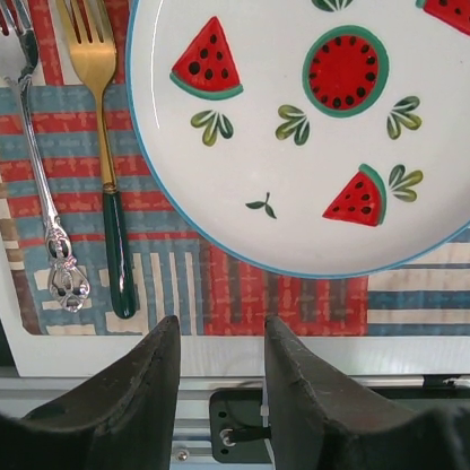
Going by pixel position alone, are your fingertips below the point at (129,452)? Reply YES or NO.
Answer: NO.
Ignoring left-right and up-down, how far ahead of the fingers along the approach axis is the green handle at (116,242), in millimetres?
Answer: 101 mm.
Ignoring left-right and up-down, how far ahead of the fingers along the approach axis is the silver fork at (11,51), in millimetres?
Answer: 145 mm.
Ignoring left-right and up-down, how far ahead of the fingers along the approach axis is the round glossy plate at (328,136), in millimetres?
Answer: 121 mm.
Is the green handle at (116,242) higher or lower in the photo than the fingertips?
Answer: Higher.
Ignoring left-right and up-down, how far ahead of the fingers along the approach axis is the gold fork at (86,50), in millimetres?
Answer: 144 mm.
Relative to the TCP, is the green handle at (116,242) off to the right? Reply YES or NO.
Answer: NO.
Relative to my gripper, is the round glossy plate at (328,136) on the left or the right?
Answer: Right.
